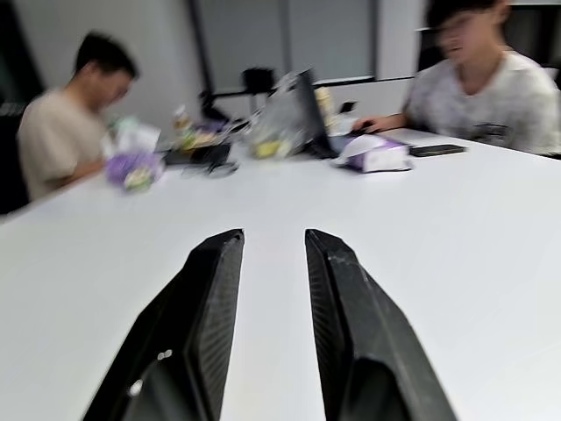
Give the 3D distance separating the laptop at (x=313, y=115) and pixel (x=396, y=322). It comes to 31.8 in.
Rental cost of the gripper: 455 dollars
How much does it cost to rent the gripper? 455 dollars
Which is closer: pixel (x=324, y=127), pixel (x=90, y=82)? Looks like pixel (x=324, y=127).
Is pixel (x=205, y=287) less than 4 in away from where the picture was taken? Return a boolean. true
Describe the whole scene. A dark two-jaw gripper points across a large white table in an indoor room. Two people with short dark hair sit at the far side, one on the left and one on the right. Between them are a laptop, a plastic bag, some packs and other clutter, all somewhat blurry.
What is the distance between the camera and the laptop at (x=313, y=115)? I'd estimate 30.9 in.
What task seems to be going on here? No clear task can be made out; the empty gripper is just over or near a white table while two people sit at it.
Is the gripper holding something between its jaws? No, there is nothing between the jaws.
